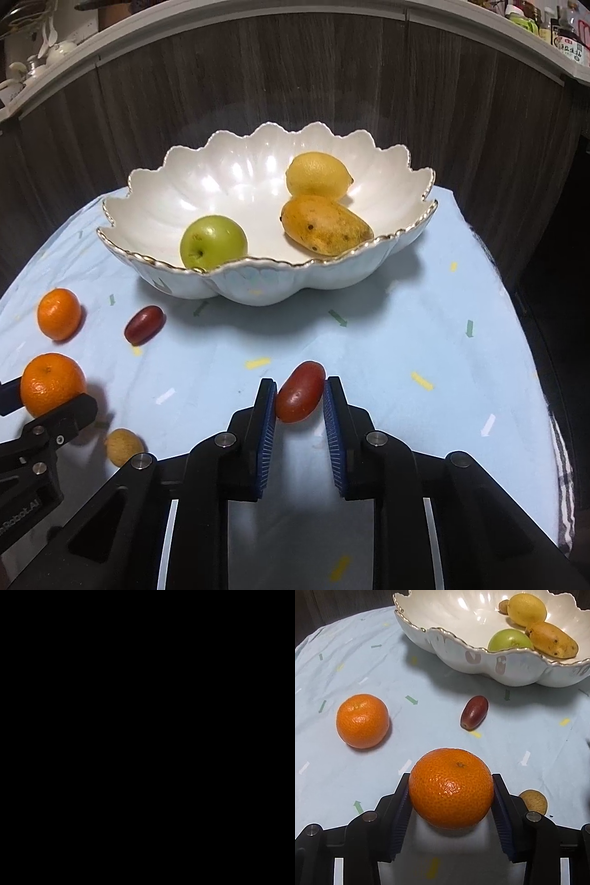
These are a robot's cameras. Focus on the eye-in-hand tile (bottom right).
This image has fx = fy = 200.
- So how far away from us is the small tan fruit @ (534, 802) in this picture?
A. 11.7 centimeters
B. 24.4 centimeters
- A
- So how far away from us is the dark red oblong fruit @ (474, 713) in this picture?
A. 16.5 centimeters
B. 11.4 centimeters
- A
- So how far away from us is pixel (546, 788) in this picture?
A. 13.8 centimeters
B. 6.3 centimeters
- A
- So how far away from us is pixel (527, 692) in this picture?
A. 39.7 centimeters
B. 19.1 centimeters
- B
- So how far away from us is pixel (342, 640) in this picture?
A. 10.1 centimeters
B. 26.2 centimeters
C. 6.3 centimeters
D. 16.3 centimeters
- B
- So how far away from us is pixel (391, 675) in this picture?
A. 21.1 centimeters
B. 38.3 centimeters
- A
